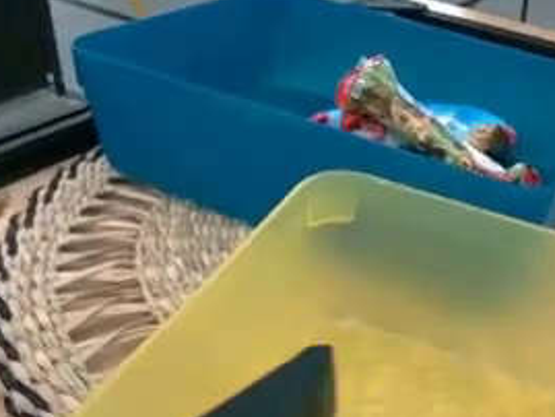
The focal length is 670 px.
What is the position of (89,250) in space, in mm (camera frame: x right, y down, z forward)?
(-85, 20, 335)

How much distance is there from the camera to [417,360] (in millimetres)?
271

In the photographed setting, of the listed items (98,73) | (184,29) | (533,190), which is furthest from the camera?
(184,29)

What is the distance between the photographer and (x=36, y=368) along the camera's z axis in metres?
0.27

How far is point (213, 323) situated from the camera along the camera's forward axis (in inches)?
8.14

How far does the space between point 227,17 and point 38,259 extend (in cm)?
20.9

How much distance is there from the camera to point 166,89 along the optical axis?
335 mm

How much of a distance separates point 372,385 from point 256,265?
2.98 inches

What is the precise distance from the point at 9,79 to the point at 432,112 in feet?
7.57

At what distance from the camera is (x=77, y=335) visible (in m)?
0.29

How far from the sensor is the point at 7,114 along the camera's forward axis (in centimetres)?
250.7

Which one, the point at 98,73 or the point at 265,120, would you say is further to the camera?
the point at 98,73

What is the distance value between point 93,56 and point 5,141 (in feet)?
0.26

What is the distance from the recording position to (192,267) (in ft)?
1.06

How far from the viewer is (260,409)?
0.08m

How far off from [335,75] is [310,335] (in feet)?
0.83

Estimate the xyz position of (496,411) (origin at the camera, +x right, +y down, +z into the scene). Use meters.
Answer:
(0.085, 0.079, 0.246)

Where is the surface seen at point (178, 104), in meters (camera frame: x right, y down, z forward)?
(-0.044, -0.049, 0.336)

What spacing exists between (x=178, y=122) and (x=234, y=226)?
0.06m

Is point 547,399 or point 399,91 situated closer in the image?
point 547,399

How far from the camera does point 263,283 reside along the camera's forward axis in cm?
23.1

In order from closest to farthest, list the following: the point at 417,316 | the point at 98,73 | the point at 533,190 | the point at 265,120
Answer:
1. the point at 533,190
2. the point at 417,316
3. the point at 265,120
4. the point at 98,73

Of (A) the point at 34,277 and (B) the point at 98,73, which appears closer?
(A) the point at 34,277
